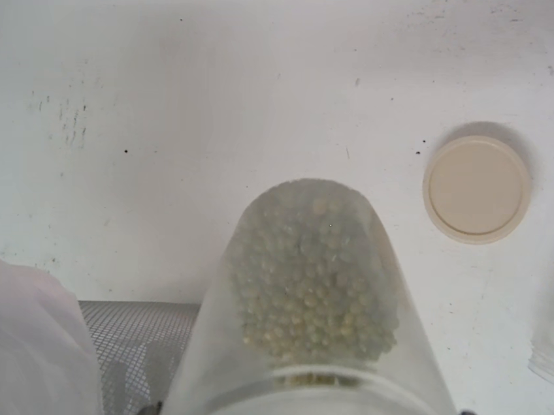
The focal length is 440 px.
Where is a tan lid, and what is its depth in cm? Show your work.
Position in the image: (477, 183)
Endpoints: (476, 136), (476, 243)
Size in the image = 243 − 136 = 107 px
Real size ≈ 8.1 cm
Distance = focal length × real size ÷ size in the image = 440 × 8.1 ÷ 107 = 33.3 cm
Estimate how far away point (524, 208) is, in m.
0.339
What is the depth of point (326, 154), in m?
0.408
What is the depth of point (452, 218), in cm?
35.5
